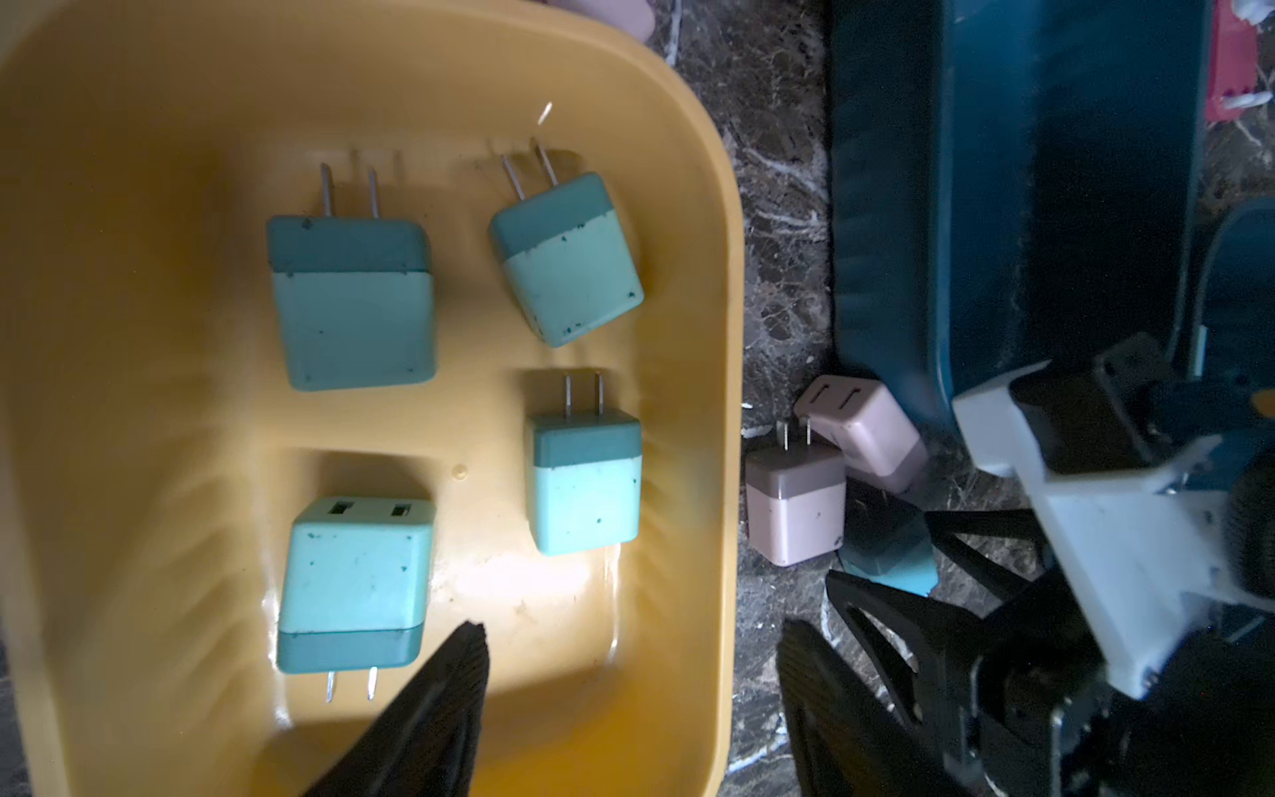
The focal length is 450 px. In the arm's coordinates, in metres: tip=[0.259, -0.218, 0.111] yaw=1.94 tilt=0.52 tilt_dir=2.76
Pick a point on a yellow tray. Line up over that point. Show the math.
Yellow tray: pixel (696, 344)
Going straight down, the gripper lands at: (560, 522)
Offset right in the image ≈ 0.043 m
Offset up in the image ≈ 0.059 m
Image right, in the arm's axes = (cos(yaw), sin(yaw)) = (cos(1.94), sin(1.94)) = (-0.361, 0.933)
Image up, in the arm's axes = (-sin(yaw), cos(yaw)) = (-0.933, -0.361)
Move = offset right * image right + offset up * image up = 0.043 * (-0.361, 0.933) + 0.059 * (-0.933, -0.361) = (-0.071, 0.019) m
New position = tip + move = (0.259, -0.218) + (-0.071, 0.019) = (0.188, -0.199) m
Distance to move = sqrt((-0.071)^2 + 0.019^2) = 0.073 m
Lined up before moving (within 0.02 m)? 0.073 >= 0.02, so no
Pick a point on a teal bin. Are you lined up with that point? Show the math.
Teal bin: pixel (1001, 208)
Going straight down, the gripper lands at: (560, 522)
Offset right in the image ≈ 0.266 m
Offset up in the image ≈ 0.131 m
Image right, in the arm's axes = (cos(yaw), sin(yaw)) = (cos(1.94), sin(1.94)) = (-0.361, 0.933)
Image up, in the arm's axes = (-sin(yaw), cos(yaw)) = (-0.933, -0.361)
Move = offset right * image right + offset up * image up = 0.266 * (-0.361, 0.933) + 0.131 * (-0.933, -0.361) = (-0.218, 0.201) m
New position = tip + move = (0.259, -0.218) + (-0.218, 0.201) = (0.041, -0.017) m
Distance to move = sqrt((-0.218)^2 + 0.201^2) = 0.297 m
Lined up (within 0.02 m)? 0.297 >= 0.02, so no
